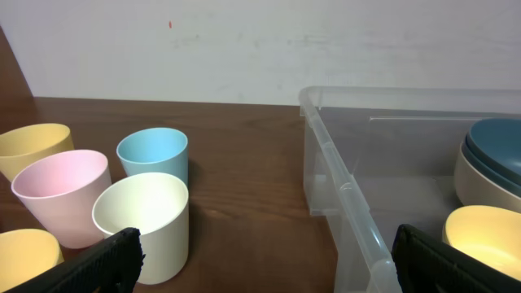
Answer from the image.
From the TCP, which is closer: the dark blue bowl at pixel column 494, row 133 or the container at pixel column 386, row 133? Answer: The container
Would moving the gripper 130 millimetres in its pointing direction leave it still before the yellow cup at pixel column 38, row 141? Yes or no? Answer: Yes
In this image, is the light blue cup at pixel column 152, row 150 less than 100 millimetres from the tips of the fingers? Yes or no? Answer: No
State whether the yellow bowl at pixel column 482, row 229 appears left or right of the gripper. Answer: Right
Checking alignment with the yellow cup at pixel column 38, row 141: does the arm go left or right? Answer: Left
How much more must the gripper move forward for its fingers to be level with the yellow bowl at pixel column 482, row 229? Roughly is fine. Write numbers in words. Answer: One hundred twenty-four millimetres
